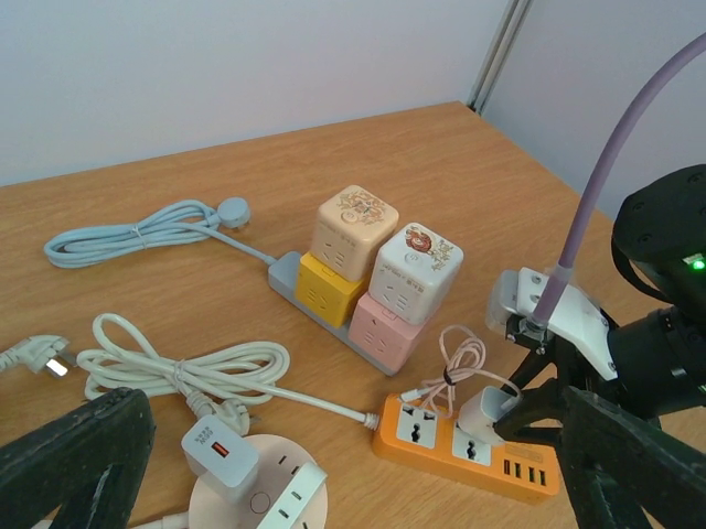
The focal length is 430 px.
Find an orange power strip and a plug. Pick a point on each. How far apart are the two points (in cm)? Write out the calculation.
Orange power strip: pixel (413, 438), depth: about 36.5 cm
Plug: pixel (42, 352), depth: about 35.9 cm
Difference across the image: about 32.1 cm
Depth difference = 36.5 - 35.9 = 0.6 cm
Distance = sqrt(difference across the image^2 + depth difference^2) = sqrt(32.1^2 + 0.6^2) = 32.1 cm
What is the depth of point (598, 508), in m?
0.08
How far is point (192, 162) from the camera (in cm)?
59.7
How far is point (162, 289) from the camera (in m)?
0.45
